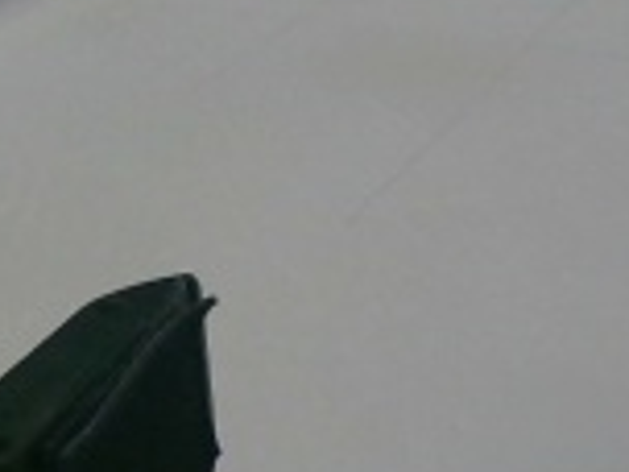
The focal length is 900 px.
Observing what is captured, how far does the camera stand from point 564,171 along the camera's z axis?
0.939 ft

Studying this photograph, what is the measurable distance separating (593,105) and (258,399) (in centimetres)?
16.9

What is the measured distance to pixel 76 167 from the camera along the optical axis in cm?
35.3

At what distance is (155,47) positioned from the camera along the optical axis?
43.7cm

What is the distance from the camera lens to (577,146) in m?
0.297

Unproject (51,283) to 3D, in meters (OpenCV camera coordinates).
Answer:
(-0.079, 0.015, 0.294)

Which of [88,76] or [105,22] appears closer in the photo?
[88,76]

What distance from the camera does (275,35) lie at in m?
0.425

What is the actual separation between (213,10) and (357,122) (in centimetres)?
15.5

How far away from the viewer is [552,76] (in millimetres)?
344

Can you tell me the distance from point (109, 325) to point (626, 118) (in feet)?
0.856

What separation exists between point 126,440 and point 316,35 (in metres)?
0.358

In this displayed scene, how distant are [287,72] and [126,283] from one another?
0.142 m

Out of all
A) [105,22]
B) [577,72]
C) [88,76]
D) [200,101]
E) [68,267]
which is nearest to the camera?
[68,267]

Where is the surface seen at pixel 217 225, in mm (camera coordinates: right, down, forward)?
(-30, -3, 301)

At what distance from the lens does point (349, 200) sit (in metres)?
0.298

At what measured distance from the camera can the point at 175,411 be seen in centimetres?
8.4

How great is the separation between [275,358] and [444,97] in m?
0.147

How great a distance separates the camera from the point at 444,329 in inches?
9.29

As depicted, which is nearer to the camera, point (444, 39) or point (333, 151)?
point (333, 151)

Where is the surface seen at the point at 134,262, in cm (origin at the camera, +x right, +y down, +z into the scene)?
(-5.4, 0.9, 29.3)

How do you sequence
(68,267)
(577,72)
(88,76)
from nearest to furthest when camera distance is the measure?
(68,267), (577,72), (88,76)
